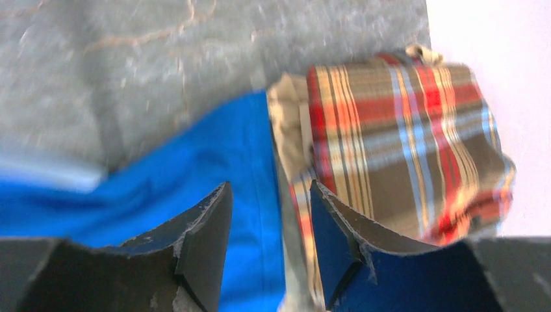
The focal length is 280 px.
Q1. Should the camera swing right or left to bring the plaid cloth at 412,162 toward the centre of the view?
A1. right

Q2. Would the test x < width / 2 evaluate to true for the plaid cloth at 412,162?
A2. no

